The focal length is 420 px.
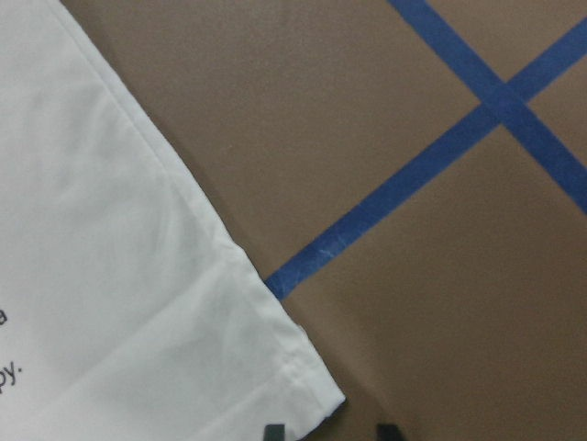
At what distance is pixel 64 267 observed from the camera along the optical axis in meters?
0.18

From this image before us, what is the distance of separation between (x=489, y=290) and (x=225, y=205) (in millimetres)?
103

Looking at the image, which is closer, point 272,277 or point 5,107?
point 272,277

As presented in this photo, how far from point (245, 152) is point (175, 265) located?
53mm

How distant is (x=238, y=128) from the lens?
0.563ft

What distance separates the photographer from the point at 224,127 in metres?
0.17

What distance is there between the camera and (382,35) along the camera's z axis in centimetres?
16.2

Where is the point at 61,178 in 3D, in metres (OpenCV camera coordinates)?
(-0.102, -0.018, 0.185)

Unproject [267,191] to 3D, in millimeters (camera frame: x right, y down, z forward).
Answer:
(-11, -11, 167)

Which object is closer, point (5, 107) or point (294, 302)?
point (294, 302)

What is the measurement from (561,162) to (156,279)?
156 millimetres

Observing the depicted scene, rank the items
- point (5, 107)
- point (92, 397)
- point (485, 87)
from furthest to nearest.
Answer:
1. point (5, 107)
2. point (92, 397)
3. point (485, 87)

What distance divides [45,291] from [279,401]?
111 mm

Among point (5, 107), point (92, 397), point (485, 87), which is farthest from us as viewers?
point (5, 107)

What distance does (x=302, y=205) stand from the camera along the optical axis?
16.3 cm

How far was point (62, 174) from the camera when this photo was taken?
0.607 feet

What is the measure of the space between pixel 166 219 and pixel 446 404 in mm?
125

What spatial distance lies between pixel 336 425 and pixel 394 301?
1.96 inches

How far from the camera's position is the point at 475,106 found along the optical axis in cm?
15.2

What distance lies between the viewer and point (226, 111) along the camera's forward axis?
0.569 ft

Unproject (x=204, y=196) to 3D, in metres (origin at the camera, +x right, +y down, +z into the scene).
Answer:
(-0.036, -0.009, 0.171)

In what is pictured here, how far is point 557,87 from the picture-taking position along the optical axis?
0.481ft
